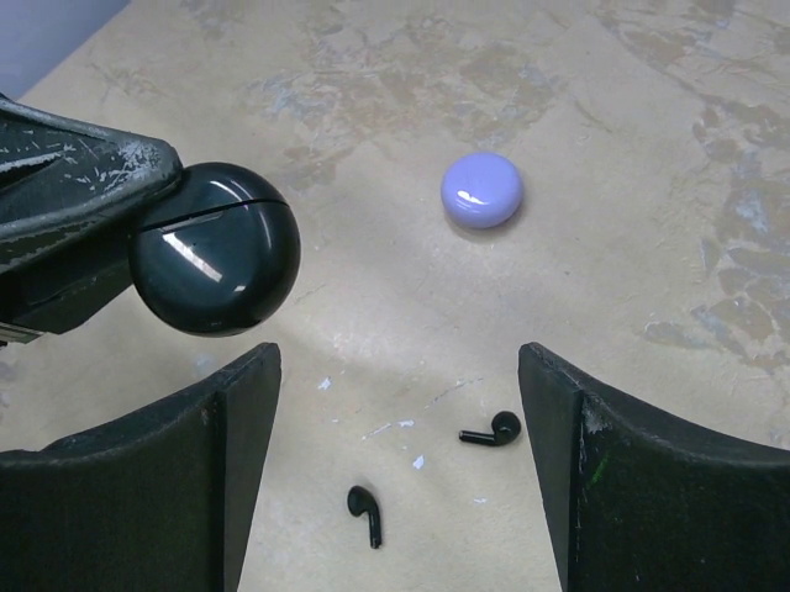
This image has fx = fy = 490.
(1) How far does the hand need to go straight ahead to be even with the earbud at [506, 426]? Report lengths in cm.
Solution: approximately 2.6 cm
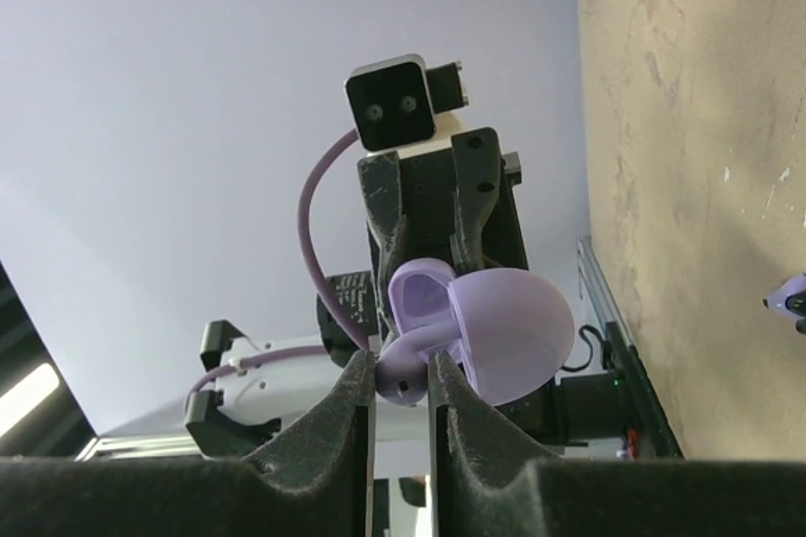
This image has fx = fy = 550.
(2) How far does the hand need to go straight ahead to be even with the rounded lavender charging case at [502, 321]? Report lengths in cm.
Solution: approximately 0.6 cm
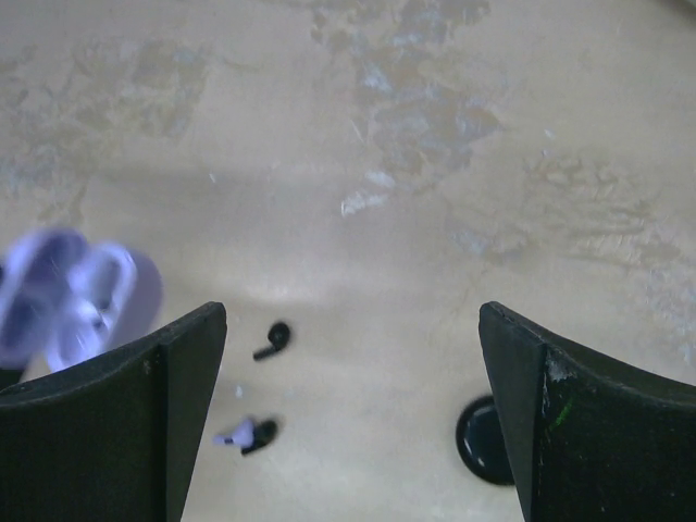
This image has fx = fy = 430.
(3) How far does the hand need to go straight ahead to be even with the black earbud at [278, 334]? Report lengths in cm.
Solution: approximately 5.9 cm
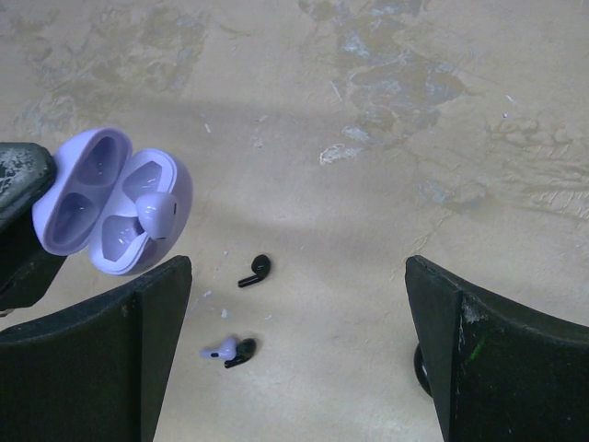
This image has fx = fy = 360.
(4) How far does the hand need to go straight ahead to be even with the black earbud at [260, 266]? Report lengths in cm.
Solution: approximately 6.6 cm
